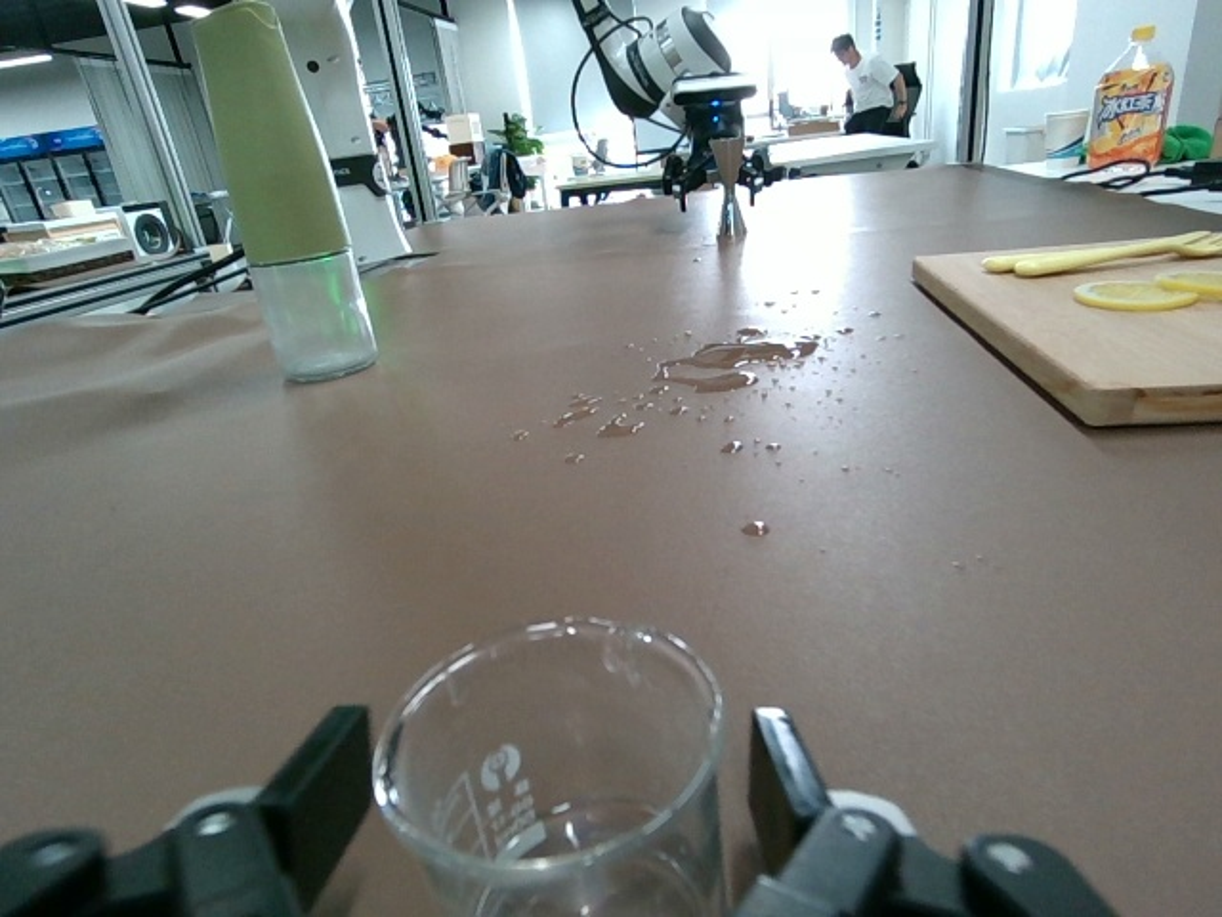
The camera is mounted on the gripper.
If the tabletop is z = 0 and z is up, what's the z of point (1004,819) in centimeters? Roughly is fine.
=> 0
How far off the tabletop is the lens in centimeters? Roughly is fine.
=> 13
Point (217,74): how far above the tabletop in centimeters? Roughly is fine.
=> 20
